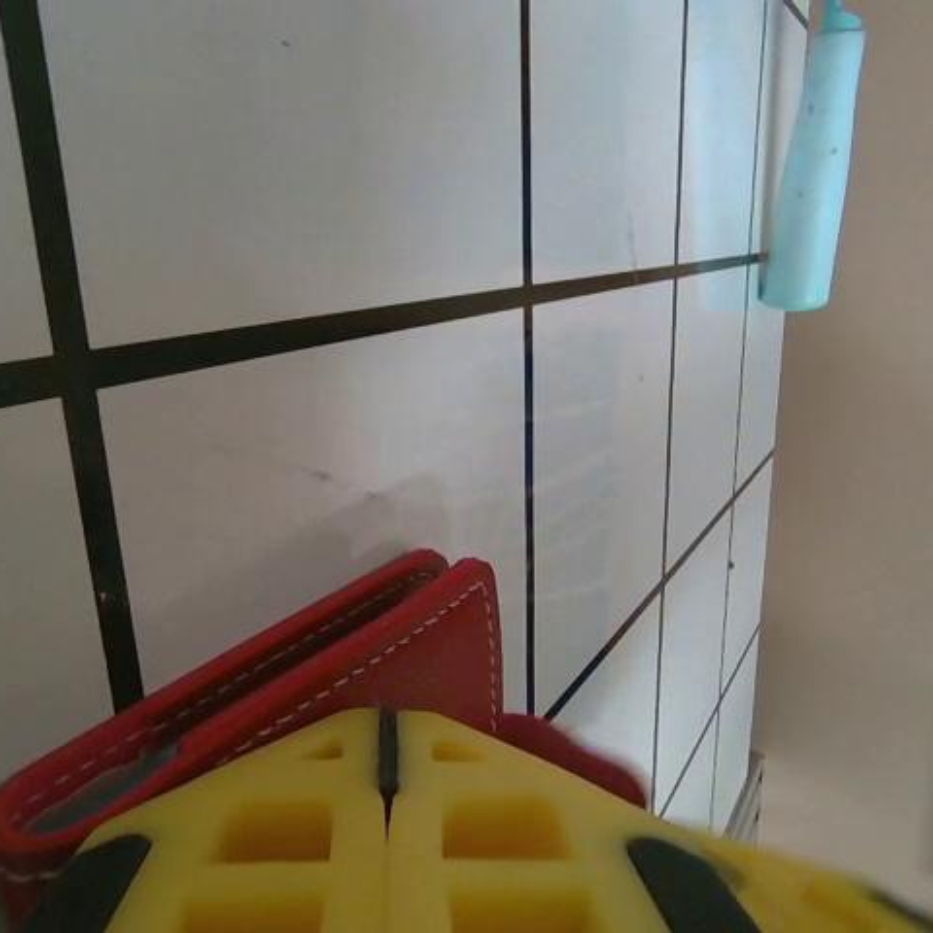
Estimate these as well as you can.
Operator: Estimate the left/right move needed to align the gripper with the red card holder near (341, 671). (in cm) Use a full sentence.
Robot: Relative to the jaws, the side-to-side position of the red card holder near (341, 671) is 0.6 centimetres left.
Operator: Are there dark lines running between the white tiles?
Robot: Yes, dark lines separate the white tiles.
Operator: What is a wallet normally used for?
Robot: A wallet is normally used for carrying money and cards.
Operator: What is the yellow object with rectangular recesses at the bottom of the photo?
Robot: The gripper's fingers
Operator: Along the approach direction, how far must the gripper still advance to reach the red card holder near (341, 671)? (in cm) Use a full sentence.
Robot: The gripper's remaining advance to be level with the red card holder near (341, 671) is 0.6 centimetres.
